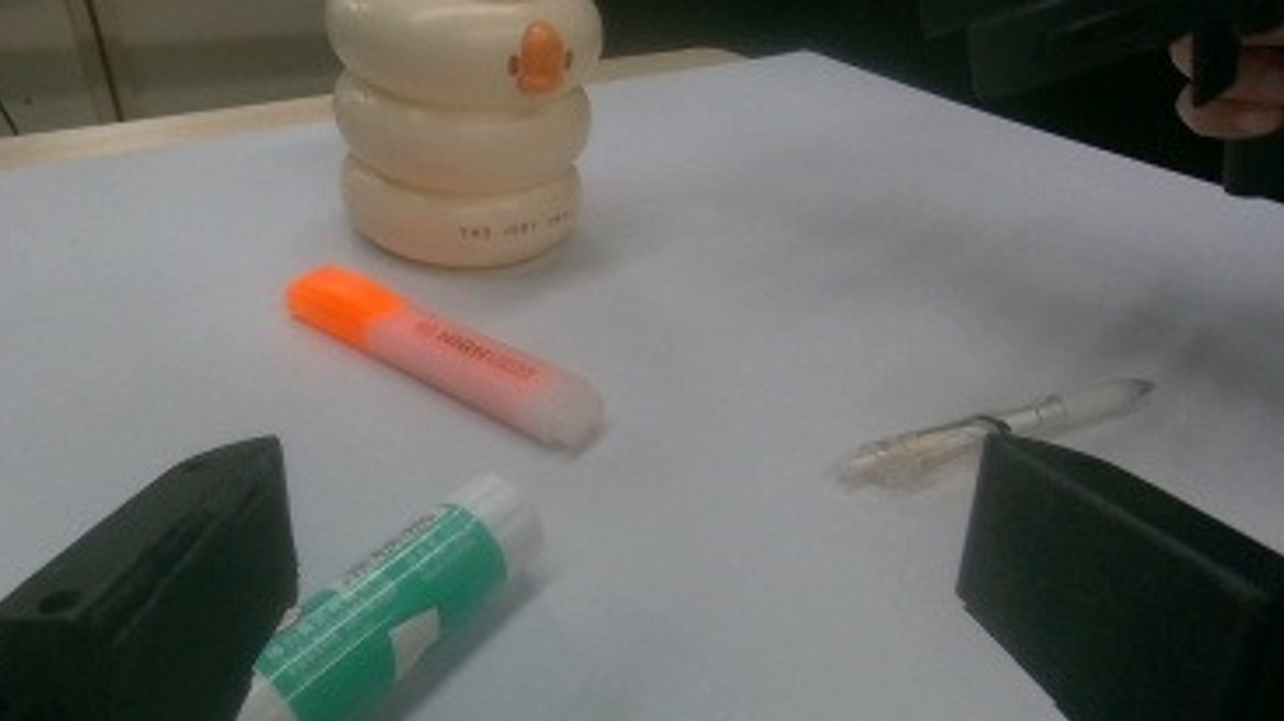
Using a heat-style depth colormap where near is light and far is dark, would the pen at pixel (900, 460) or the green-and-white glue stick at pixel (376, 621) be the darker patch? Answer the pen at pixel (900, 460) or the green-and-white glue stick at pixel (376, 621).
the pen
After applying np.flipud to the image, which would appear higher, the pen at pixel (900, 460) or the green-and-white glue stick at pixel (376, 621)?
the green-and-white glue stick
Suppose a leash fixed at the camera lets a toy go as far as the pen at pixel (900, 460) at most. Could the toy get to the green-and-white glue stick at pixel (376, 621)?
yes
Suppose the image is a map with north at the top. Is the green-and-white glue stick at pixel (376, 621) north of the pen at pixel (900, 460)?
no
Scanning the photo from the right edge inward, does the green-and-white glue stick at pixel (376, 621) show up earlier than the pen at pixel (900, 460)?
no
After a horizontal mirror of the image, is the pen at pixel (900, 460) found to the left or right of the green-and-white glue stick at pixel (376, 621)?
left
